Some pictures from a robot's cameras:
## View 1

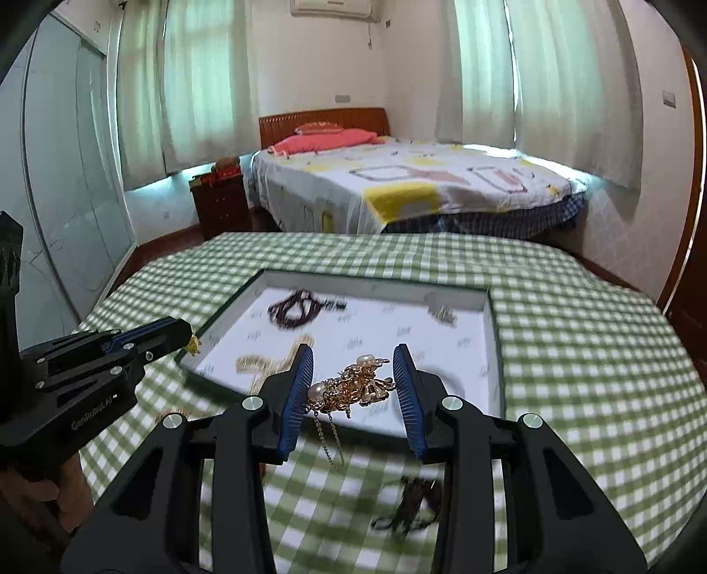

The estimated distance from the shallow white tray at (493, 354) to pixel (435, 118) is 241.3 cm.
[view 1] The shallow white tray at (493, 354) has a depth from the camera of 25.0 cm.
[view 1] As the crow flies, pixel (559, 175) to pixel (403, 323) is 148.5 cm.
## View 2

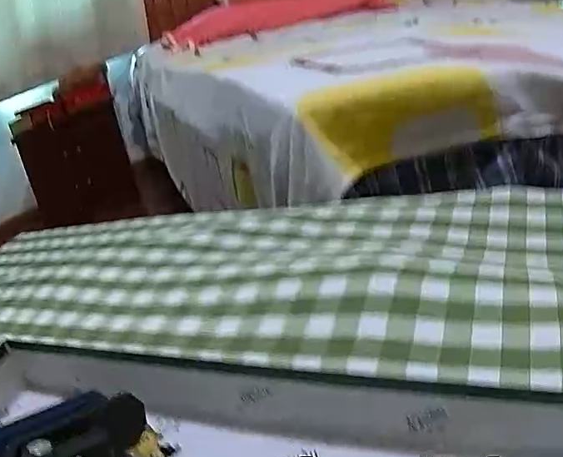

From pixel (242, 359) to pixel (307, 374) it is 7.6 cm.
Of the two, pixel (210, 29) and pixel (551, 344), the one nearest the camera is pixel (551, 344).
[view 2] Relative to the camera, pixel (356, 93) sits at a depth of 50.4 cm.
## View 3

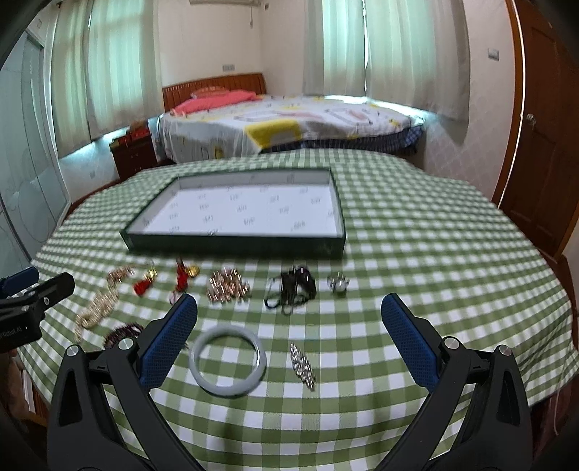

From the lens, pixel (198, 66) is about 197.5 cm away.
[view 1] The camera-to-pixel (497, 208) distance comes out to 81.7 cm.
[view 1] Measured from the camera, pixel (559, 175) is 110.3 cm away.
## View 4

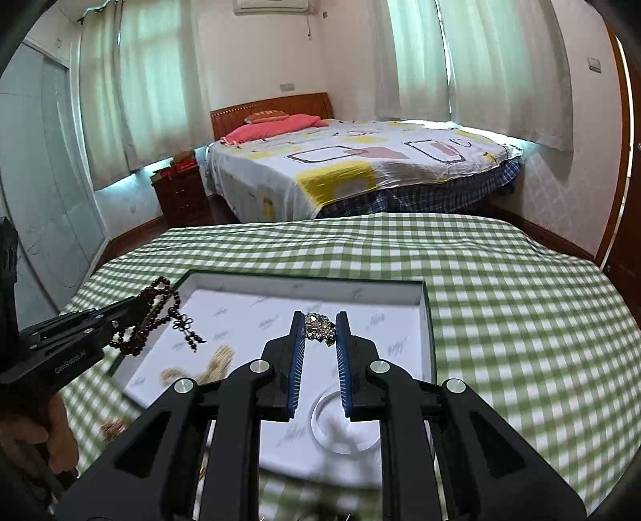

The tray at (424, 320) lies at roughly 23.3 cm from the camera.
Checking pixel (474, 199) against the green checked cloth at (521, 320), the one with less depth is the green checked cloth at (521, 320).
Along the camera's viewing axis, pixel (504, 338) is 20.9 cm out.
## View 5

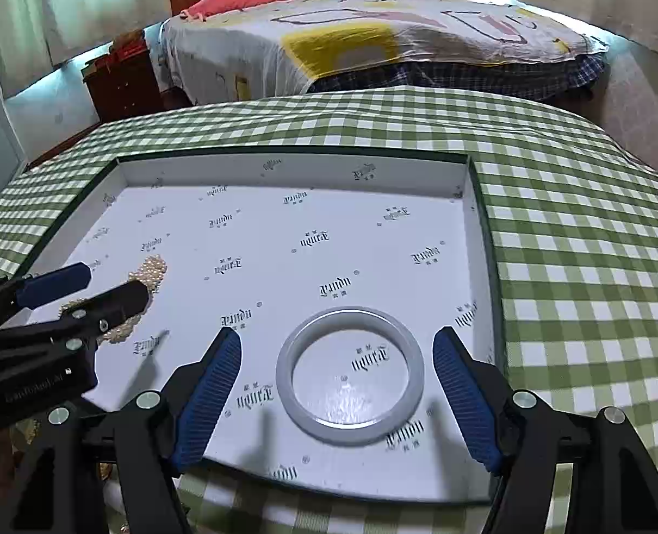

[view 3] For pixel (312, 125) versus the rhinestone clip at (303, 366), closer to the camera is the rhinestone clip at (303, 366).
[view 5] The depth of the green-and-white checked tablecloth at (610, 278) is 17.2 cm.
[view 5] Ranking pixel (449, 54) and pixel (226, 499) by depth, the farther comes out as pixel (449, 54).
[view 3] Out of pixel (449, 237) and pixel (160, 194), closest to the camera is pixel (449, 237).
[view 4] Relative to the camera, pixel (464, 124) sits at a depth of 128.8 cm.
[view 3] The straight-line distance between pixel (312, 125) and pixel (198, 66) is 231.1 cm.
